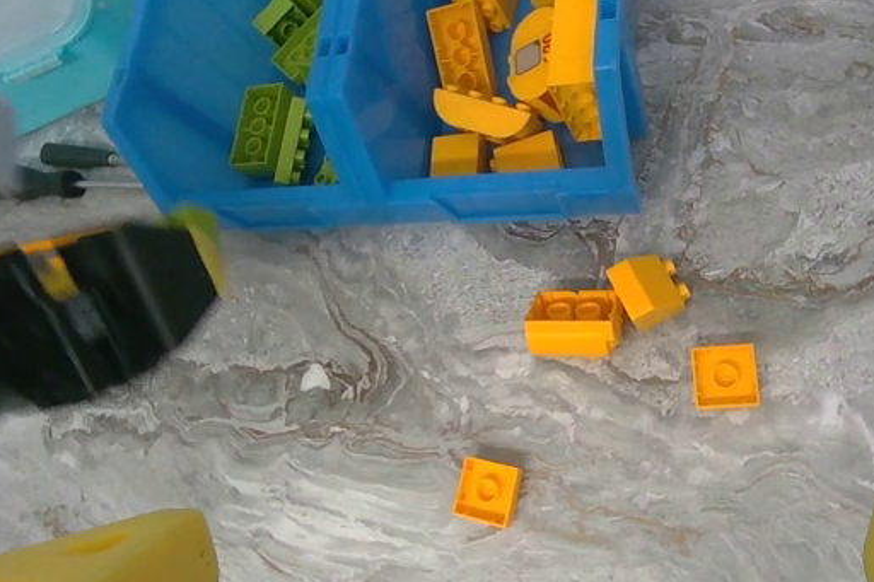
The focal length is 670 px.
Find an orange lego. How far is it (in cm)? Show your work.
Position in the image: (487, 495)
Opposite edges: (480, 521), (494, 462)
Size in the image = √((494 − 480)² + (521 − 462)²) = 61 px
Real size ≈ 3.1 cm
Depth = focal length × real size ÷ size in the image = 670 × 3.1 ÷ 61 = 34.0 cm
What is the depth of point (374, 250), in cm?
43.9
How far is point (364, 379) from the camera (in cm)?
41.3
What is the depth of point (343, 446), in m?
0.40
